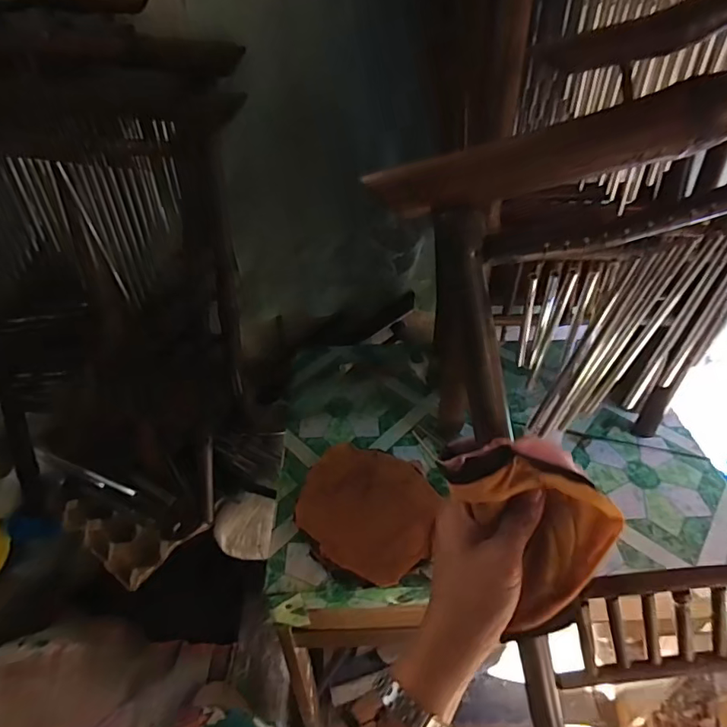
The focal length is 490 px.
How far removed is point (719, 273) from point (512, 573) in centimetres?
42.1

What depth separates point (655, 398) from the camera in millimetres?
623

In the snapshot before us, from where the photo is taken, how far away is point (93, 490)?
67.8cm

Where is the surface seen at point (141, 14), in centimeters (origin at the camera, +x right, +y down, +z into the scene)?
(-25.5, -40.1, 56.7)

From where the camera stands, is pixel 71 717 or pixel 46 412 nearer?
pixel 46 412

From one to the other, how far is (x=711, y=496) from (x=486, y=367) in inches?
16.55

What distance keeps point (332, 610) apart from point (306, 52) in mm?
655

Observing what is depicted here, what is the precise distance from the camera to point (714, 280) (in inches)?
20.91

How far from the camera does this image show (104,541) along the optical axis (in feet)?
2.137

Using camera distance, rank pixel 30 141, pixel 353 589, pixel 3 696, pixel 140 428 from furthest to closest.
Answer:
pixel 3 696, pixel 140 428, pixel 30 141, pixel 353 589

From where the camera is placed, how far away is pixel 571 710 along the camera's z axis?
0.842 meters

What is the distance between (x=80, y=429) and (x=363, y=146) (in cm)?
54.3

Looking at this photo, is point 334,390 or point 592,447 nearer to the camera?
point 592,447

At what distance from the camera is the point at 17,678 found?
785 millimetres

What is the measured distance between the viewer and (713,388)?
0.967 m

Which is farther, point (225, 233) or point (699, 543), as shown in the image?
point (225, 233)

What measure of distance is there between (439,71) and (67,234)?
479 mm

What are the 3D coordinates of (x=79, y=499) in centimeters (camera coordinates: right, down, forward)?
(-38.8, 18.5, 67.4)

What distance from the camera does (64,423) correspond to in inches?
26.63

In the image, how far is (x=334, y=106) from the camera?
640 mm

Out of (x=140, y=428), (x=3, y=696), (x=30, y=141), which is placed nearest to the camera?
(x=30, y=141)

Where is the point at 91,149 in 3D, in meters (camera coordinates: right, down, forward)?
(-0.313, -0.246, 0.568)

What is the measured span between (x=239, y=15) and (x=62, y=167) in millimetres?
270
